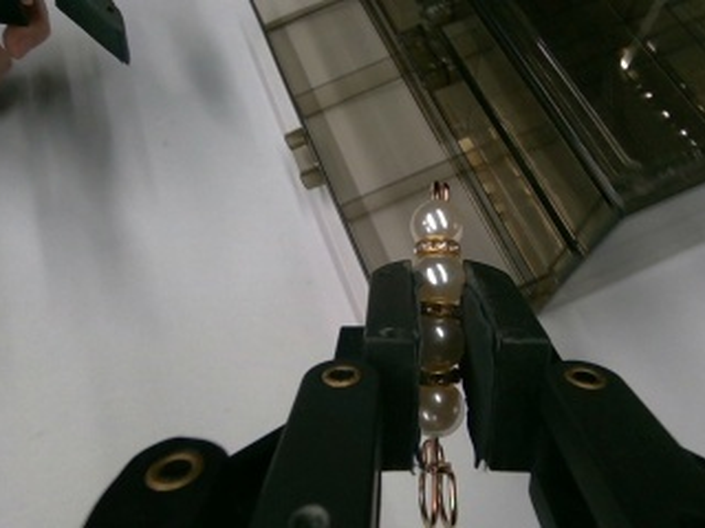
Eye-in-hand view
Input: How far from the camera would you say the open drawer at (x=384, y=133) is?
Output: 0.264 m
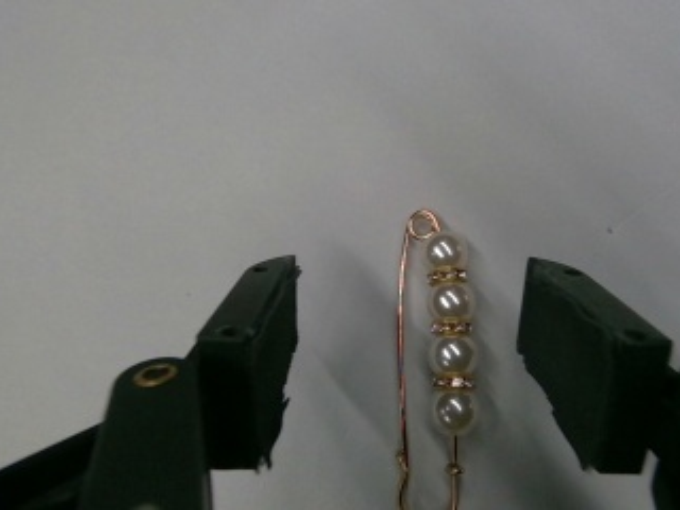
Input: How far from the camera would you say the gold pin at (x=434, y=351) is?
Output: 0.110 m
